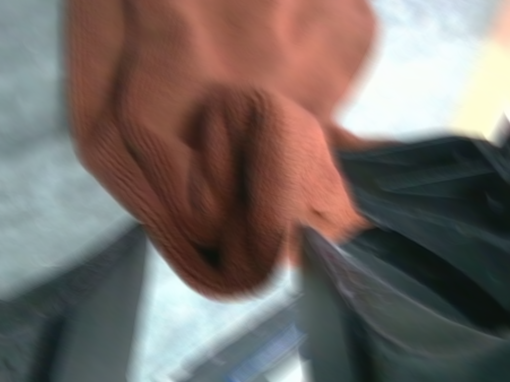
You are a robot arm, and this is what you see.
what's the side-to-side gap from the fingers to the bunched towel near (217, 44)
The lateral offset of the bunched towel near (217, 44) from the gripper fingertips is 4 mm to the left.

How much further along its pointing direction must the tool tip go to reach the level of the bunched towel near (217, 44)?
Depth-wise, along the approach, the bunched towel near (217, 44) lies in front of the fingers by 65 mm.

